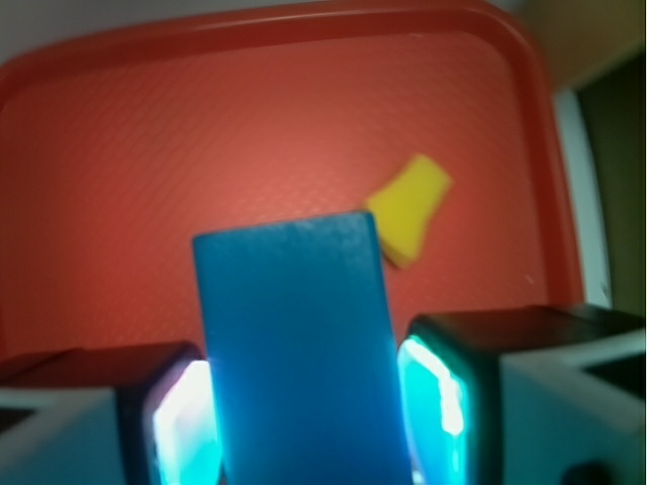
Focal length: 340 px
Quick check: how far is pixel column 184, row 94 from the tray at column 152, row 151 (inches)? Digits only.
1.6
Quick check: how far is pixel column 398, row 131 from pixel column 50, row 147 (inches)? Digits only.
8.7
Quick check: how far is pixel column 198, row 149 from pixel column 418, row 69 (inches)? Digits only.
5.9
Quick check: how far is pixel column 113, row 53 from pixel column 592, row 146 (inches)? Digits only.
12.6
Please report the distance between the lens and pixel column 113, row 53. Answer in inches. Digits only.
7.9
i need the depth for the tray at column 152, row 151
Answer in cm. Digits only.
20.2
